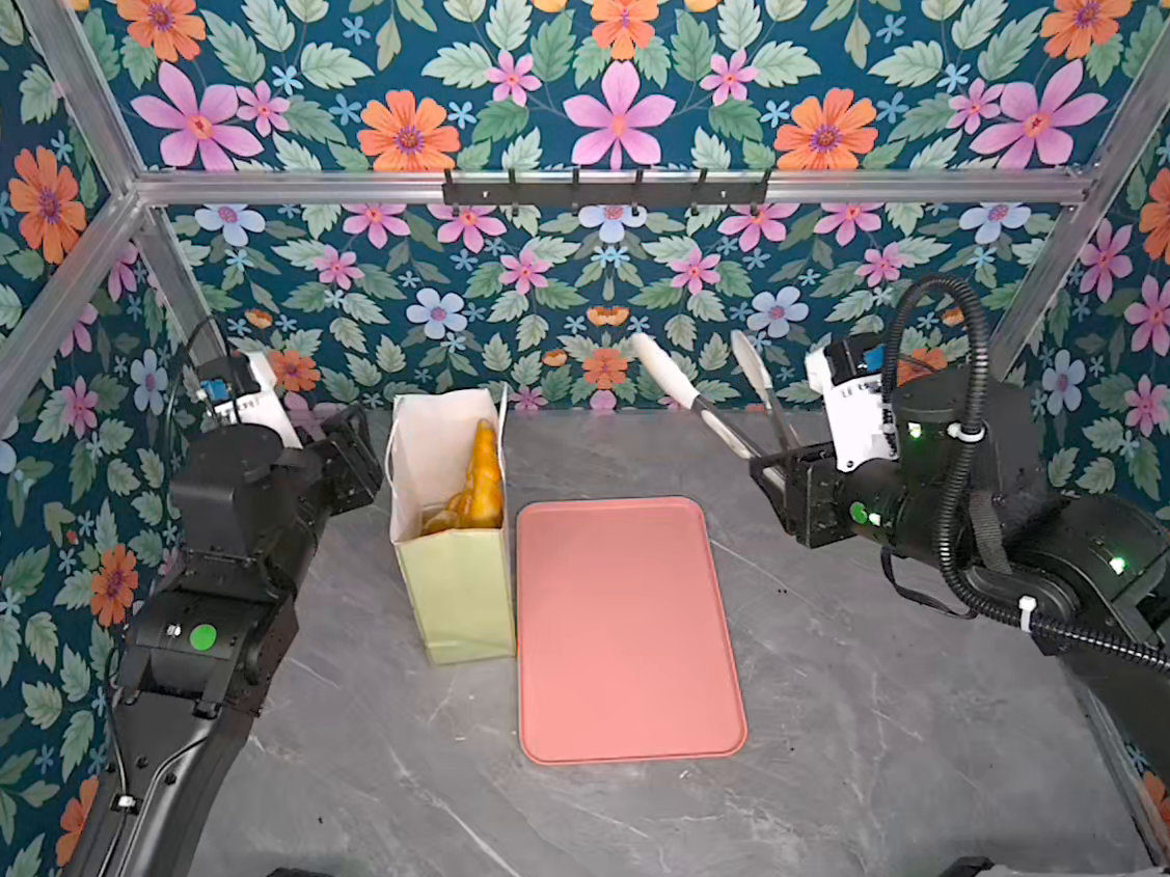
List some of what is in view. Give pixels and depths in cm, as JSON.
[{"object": "pink silicone tray", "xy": [626, 645], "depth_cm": 97.2}, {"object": "black hook rail", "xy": [511, 194], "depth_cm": 93.7}]
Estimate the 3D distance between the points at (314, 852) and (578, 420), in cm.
70.9
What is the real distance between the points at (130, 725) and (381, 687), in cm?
53.0
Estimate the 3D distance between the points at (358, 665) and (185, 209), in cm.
63.3
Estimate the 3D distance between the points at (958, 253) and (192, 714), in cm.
105.9
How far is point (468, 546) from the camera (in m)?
0.77
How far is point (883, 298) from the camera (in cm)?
110.4
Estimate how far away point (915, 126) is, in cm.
90.4
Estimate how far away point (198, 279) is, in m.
1.07
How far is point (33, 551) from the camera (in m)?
0.82
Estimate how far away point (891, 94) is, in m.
0.88
